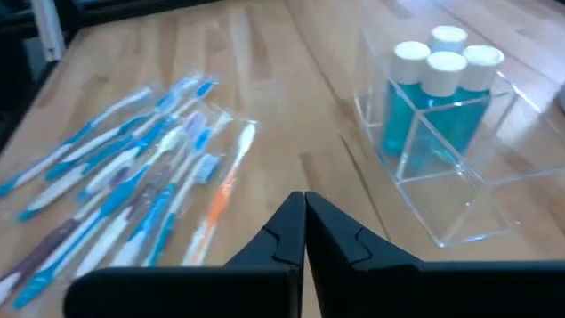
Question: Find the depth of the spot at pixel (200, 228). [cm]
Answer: around 22.8 cm

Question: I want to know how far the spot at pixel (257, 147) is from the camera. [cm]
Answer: around 28.1 cm

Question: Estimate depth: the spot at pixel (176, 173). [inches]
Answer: around 10.4 in

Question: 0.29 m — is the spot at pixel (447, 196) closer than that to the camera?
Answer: yes

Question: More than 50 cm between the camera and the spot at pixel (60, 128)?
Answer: no

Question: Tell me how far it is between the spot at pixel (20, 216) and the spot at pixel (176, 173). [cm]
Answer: around 14.4 cm

